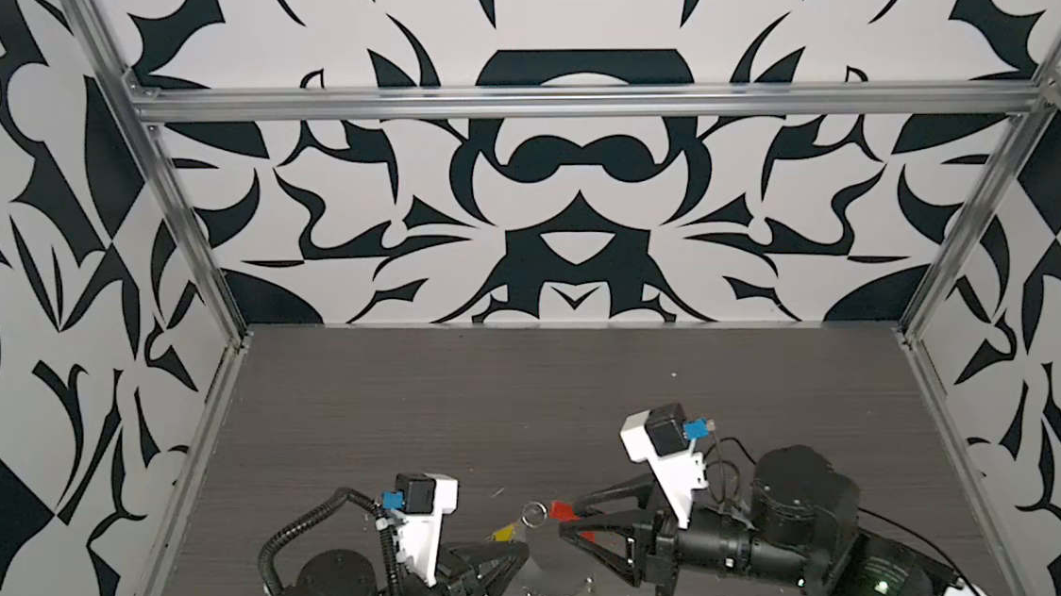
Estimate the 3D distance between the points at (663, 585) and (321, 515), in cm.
26.2
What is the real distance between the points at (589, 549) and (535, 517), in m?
0.095
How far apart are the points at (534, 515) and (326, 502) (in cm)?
24.0
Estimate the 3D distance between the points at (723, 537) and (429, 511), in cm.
24.2
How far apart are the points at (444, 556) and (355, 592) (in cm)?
11.8
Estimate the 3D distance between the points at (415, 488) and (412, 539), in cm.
4.3
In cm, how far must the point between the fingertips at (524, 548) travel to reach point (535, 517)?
3.1
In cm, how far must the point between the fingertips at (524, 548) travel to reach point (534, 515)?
3.3
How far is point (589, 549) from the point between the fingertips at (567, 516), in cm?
3.7
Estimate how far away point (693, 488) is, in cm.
57.2
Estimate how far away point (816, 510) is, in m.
0.487
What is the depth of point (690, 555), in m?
0.564
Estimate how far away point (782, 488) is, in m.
0.492
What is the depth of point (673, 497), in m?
0.555
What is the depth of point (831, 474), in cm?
49.4
